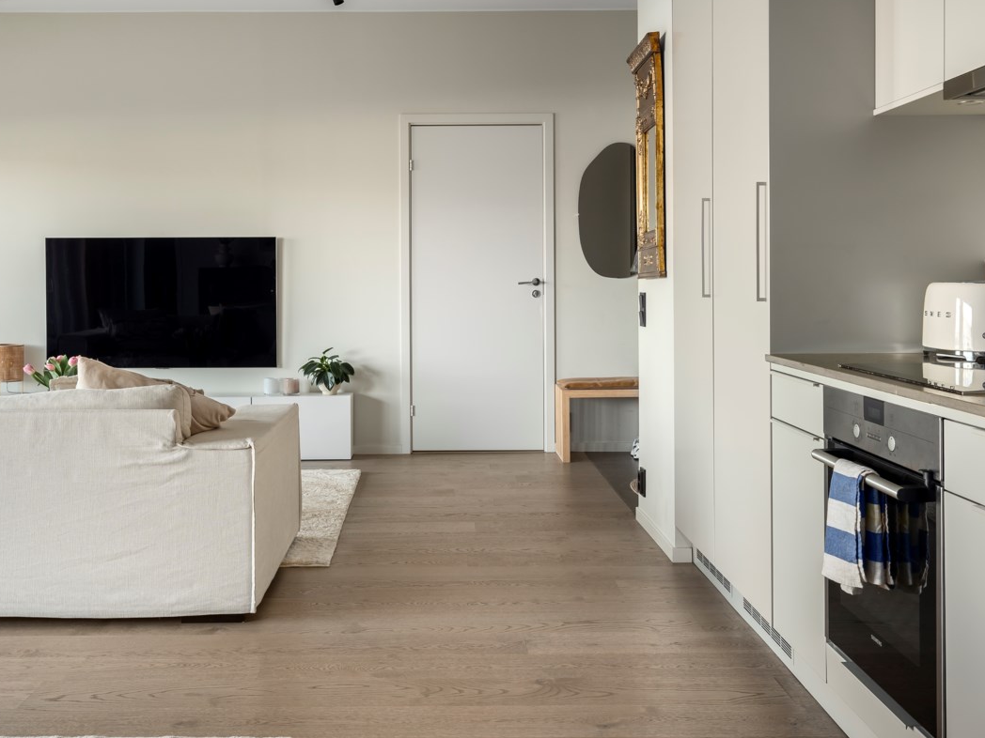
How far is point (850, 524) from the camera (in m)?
2.127
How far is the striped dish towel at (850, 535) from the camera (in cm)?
215.8
